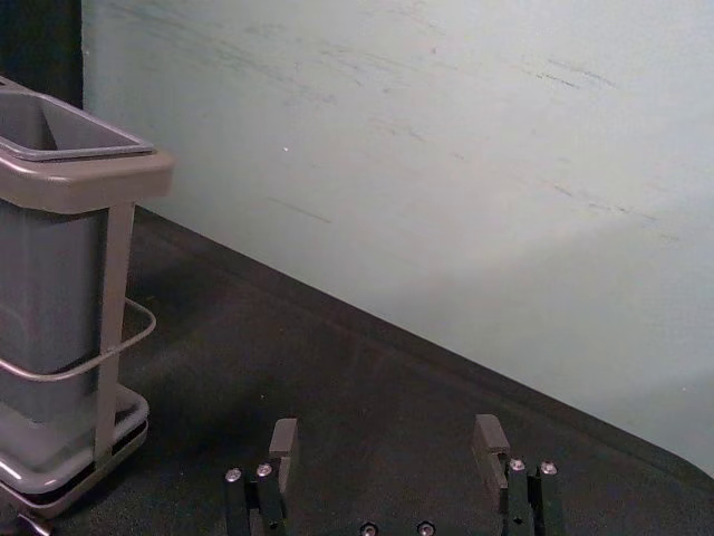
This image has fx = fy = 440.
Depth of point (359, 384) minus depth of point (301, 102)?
Roughly -34.7 cm.

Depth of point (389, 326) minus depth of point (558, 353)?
Roughly -29.0 cm.

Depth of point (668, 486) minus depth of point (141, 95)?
Roughly -43.0 cm.

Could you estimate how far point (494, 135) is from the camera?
It's 62.4 cm away.

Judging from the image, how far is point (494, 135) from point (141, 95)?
~61.1 cm

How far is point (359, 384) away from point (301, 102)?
Around 50.4 cm.

